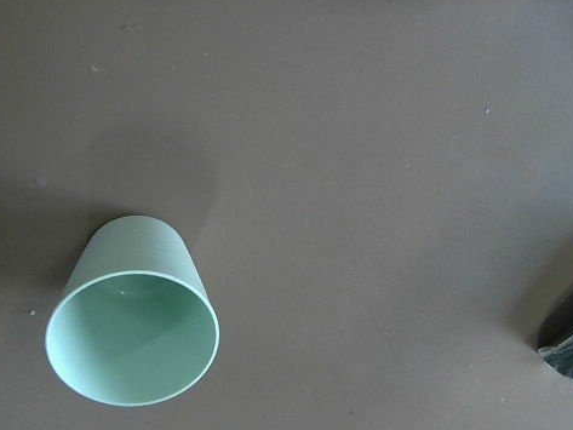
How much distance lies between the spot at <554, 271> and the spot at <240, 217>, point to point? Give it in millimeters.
around 236 mm

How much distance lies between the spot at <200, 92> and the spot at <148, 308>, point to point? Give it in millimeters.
around 130 mm

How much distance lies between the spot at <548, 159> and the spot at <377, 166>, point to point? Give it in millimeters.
around 117 mm

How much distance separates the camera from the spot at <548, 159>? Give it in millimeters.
around 363 mm

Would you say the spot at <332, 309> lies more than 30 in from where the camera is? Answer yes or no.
no

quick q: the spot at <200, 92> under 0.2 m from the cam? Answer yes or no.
no

